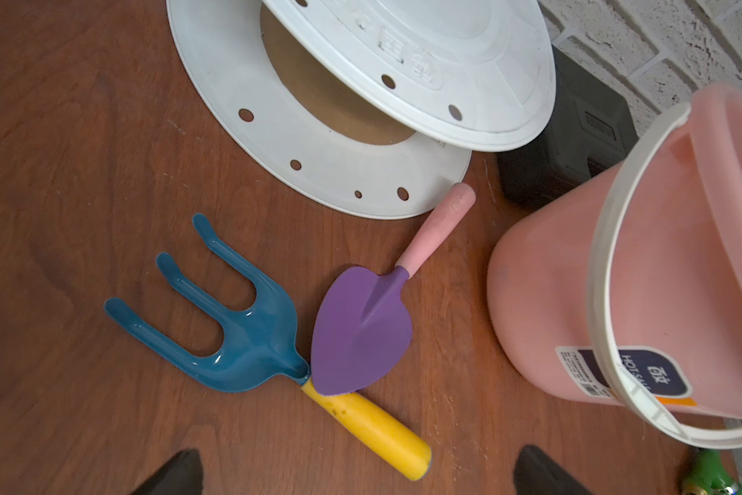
<question>what sideways move puts the gripper in line with the purple trowel at (362,335), in cm?</question>
<answer>Right 0.2 cm</answer>
<question>Lateral offset, tool tip to the round pink plastic bucket at (661,258), in cm?</question>
<answer>Right 16.4 cm</answer>
<question>Is the purple trowel at (362,335) beyond where the jaws end up after a 20 cm advance along their pointing direction? Yes or no?</question>
<answer>No</answer>
<question>In the wrist camera's image, what's the vertical gap between the round pink plastic bucket at (661,258) and the gripper's pointing direction, in cm?</question>
<answer>Up 1.4 cm</answer>
